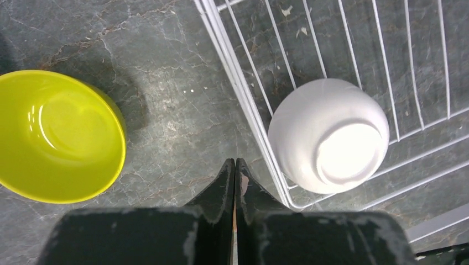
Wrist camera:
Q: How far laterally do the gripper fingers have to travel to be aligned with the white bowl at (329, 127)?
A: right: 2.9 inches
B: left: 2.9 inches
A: A: right: 2.9 inches
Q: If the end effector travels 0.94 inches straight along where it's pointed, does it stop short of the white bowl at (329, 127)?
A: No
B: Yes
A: B: Yes
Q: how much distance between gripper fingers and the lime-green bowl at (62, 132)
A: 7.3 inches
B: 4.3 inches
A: A: 7.3 inches
